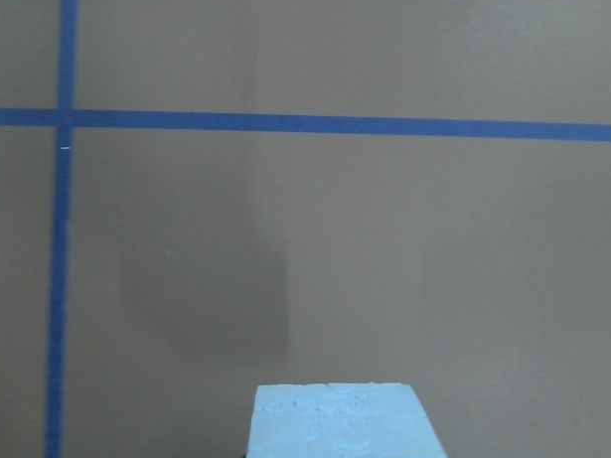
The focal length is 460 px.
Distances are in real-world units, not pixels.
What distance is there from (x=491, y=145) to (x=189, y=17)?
0.193 m

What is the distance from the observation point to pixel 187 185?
272mm

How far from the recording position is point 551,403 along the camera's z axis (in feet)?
0.914

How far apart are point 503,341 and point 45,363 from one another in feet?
0.895

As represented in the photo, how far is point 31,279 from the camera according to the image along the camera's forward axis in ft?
0.887

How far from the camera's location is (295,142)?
27.2 cm

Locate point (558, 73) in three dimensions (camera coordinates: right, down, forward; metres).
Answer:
(0.151, -0.093, 0.274)

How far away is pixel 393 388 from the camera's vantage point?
0.170m

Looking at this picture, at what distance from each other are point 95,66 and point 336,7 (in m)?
0.145

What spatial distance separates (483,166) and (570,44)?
0.090m

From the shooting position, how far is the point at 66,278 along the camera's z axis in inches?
10.67

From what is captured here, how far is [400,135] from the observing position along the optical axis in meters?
0.274

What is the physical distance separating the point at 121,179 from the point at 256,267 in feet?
0.310

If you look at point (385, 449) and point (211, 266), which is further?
point (211, 266)

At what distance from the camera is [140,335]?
27.3 centimetres

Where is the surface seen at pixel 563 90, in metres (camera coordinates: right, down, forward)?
(0.154, -0.083, 0.274)

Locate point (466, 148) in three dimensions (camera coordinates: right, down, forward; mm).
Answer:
(96, -48, 274)

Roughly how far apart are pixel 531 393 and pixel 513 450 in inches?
1.43

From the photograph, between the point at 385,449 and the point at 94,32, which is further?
the point at 94,32

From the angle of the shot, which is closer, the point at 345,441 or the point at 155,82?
the point at 345,441

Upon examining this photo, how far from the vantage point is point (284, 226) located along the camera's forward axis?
273 mm
